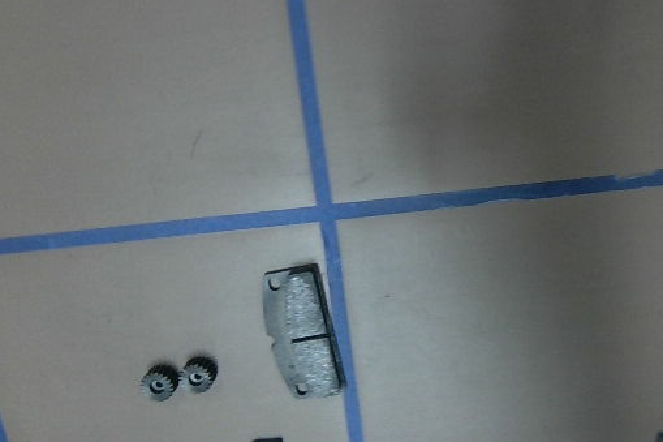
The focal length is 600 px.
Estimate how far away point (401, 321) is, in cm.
39.2
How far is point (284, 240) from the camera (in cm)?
37.6
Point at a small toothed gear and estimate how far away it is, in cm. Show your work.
Pixel: (199, 372)
Endpoints: (199, 356), (199, 391)
Size in pixels = 391 - 356 = 35 px
Real size ≈ 2.2 cm
Distance = focal length · real size / size in pixels = 600 · 2.2 / 35 = 37.7 cm
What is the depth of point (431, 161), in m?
0.363
